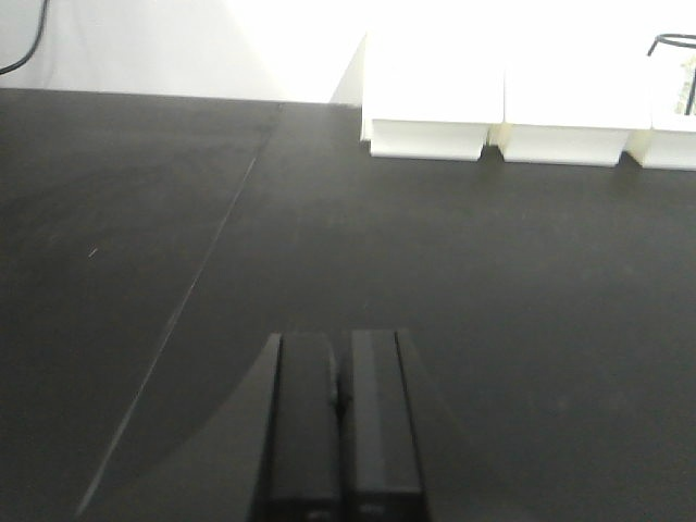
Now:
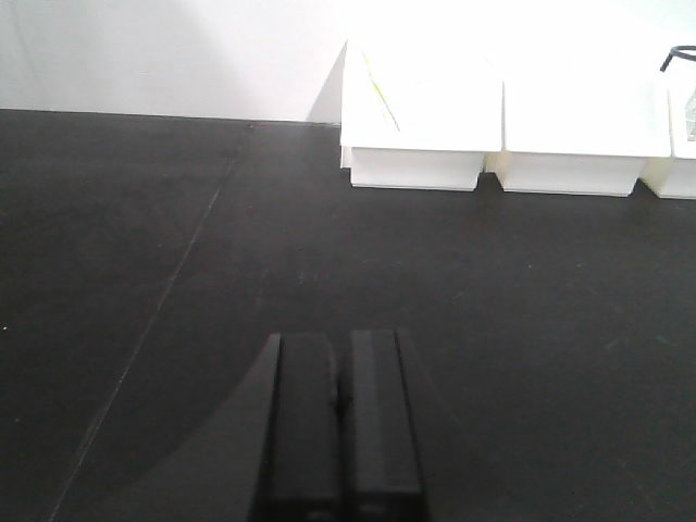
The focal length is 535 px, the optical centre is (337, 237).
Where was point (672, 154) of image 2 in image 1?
[652, 127]
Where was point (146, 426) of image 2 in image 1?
[211, 318]
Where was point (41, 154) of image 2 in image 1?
[101, 127]
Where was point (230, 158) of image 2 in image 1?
[263, 132]
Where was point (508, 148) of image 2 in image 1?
[508, 120]
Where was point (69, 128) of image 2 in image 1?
[121, 107]
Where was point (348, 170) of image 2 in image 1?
[368, 142]
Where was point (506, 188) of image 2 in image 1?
[506, 159]
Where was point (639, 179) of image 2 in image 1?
[625, 151]
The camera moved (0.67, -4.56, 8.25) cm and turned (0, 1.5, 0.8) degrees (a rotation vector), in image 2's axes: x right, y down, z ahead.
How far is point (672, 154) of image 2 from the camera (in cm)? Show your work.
Match in image 1: (652, 127)
Lens distortion: small
With the camera's turn undone = (652, 127) rotated by (0, -1.5, -0.8) degrees = (632, 124)
Parallax in x = 632 - 672 = -40 px
Pixels from centre = 632 - 337 = 295 px
Depth = (focal length × move right - pixels from centre × move ahead) / parallax = (535 × 0.67 - 295 × 8.25) / (-40) = (358.45 - 2433.75) / (-40) = -2075.3 / (-40) = 51.9 cm
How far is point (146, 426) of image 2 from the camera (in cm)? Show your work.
Match in image 1: (211, 318)
Lens distortion: small
With the camera's turn undone = (211, 318) rotated by (0, -1.5, -0.8) degrees = (197, 320)
Parallax in y = 320 - 426 = -106 px
Pixels from centre = 320 - 237 = 83 px
Depth = (focal length × move down - pixels from centre × move ahead) / parallax = (535 × (-4.56) - 83 × 8.25) / (-106) = (-2439.6 - 684.75) / (-106) = -3124.35 / (-106) = 29.5 cm
